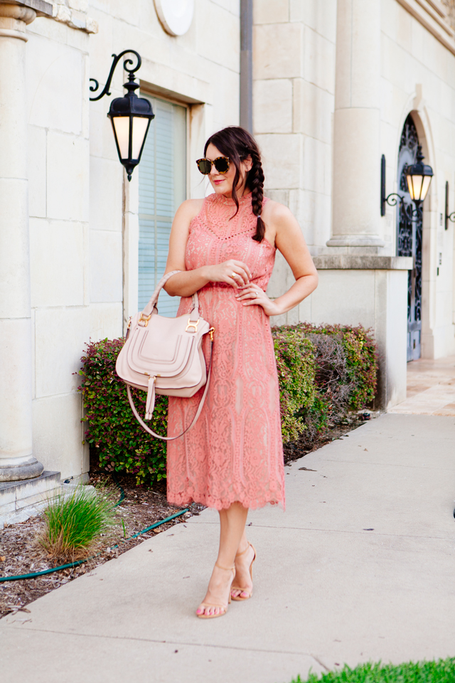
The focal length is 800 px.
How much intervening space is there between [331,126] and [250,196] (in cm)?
702

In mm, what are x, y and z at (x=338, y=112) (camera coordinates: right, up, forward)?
(1329, 2738, 9555)

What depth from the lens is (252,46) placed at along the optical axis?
9203mm

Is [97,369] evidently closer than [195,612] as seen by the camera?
No

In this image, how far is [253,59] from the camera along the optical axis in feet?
30.3

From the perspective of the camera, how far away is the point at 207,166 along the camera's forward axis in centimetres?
333

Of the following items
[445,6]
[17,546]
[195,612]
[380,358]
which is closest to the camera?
[195,612]

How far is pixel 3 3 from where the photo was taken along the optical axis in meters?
4.41

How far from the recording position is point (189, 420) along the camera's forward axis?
11.2 ft

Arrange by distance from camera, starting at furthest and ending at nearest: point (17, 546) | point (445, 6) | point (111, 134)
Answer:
1. point (445, 6)
2. point (111, 134)
3. point (17, 546)

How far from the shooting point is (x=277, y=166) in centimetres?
936

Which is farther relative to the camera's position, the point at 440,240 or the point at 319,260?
the point at 440,240

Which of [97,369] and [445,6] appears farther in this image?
[445,6]

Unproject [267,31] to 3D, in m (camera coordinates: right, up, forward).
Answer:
(0.46, 3.54, 9.16)

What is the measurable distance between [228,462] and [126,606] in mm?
770

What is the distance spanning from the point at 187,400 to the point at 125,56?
426 cm

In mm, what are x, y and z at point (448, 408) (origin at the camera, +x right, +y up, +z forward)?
(2420, -734, 8742)

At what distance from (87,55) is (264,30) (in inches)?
173

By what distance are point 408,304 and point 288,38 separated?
5842 mm

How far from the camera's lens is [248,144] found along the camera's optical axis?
133 inches

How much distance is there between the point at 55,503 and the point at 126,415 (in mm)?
1258

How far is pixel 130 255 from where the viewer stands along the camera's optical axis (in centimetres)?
682

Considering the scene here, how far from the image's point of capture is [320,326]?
28.9ft
